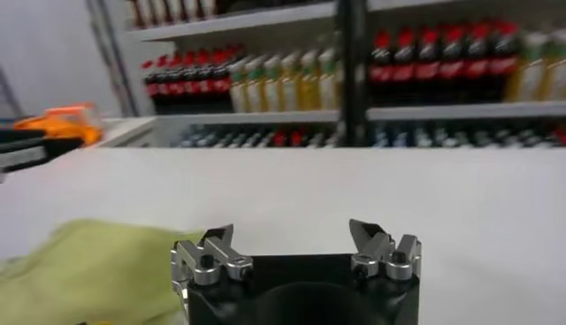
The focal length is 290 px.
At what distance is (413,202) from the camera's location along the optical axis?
1.395 feet

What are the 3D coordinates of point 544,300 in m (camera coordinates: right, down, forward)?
(0.239, 0.125, 0.270)

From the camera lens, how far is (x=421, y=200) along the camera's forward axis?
1.402 ft

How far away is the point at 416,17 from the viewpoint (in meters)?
1.16

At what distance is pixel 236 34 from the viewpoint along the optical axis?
140.0 cm

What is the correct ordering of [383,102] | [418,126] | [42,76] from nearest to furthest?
[383,102], [418,126], [42,76]

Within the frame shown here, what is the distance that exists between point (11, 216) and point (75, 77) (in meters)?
2.11

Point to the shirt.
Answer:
(97,264)

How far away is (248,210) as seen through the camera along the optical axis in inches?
17.97

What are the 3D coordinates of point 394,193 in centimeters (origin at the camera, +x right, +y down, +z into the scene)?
(16.7, 4.3, 44.9)

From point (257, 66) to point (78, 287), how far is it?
0.99 meters

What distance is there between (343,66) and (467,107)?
1.403 ft

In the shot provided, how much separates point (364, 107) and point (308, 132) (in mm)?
348

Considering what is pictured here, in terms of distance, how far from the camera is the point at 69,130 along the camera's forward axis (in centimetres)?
87.7

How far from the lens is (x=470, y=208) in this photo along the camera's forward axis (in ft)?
1.30

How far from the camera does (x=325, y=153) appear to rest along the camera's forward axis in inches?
23.95

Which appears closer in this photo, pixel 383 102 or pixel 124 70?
pixel 383 102

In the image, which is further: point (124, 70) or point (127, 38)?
point (124, 70)
